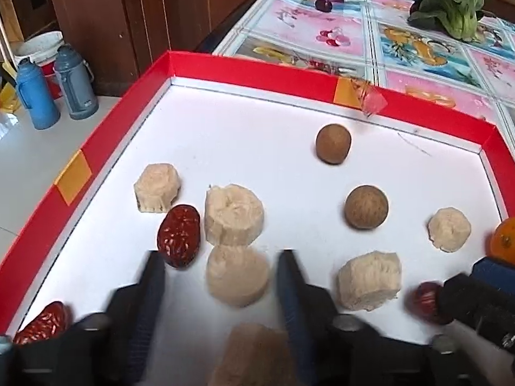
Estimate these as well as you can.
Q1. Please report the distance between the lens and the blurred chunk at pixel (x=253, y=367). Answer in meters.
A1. 0.094 meters.

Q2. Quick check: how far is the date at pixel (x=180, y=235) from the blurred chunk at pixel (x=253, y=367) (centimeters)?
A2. 6.5 centimeters.

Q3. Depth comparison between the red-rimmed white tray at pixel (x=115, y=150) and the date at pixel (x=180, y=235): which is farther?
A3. The red-rimmed white tray.

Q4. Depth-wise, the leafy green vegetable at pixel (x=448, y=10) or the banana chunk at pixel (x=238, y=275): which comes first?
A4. The banana chunk.

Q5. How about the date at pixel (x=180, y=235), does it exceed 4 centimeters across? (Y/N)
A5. N.

